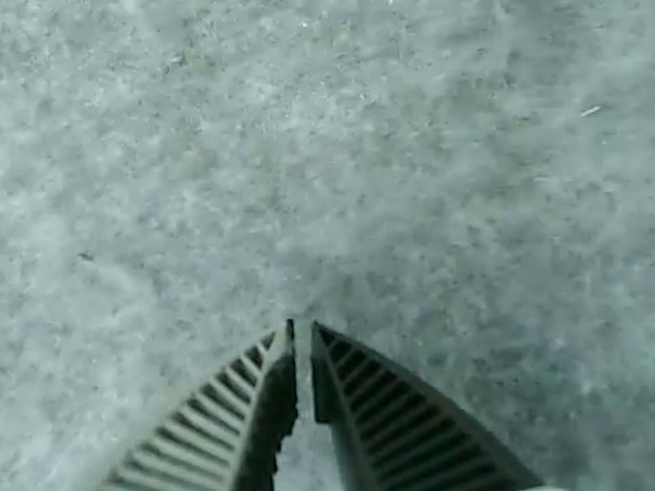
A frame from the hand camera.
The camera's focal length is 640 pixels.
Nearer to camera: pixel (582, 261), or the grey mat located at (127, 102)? pixel (582, 261)
